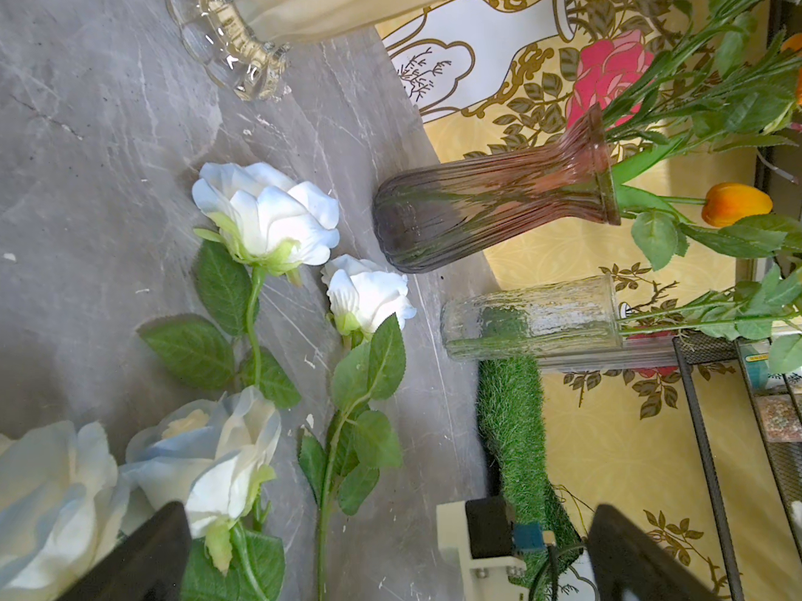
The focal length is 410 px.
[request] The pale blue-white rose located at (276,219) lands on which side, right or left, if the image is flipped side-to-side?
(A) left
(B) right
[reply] B
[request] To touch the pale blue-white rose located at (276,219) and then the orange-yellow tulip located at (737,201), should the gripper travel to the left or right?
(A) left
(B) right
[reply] B
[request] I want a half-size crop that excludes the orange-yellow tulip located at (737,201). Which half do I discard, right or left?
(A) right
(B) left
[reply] A
